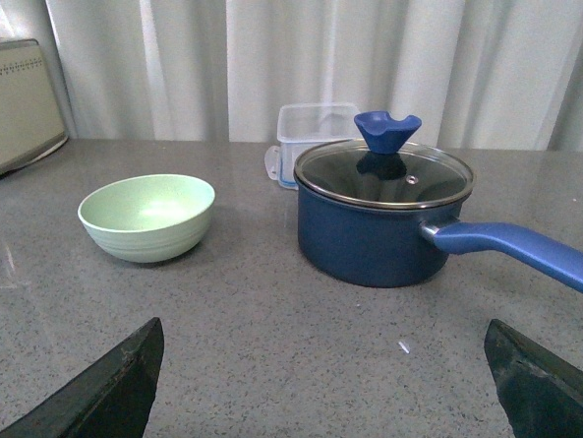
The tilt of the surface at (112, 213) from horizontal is 64°.
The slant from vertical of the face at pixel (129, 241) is 11°.
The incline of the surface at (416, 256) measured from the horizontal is 83°.
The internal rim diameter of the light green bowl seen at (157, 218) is 12.4 centimetres.
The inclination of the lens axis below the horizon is 28°.
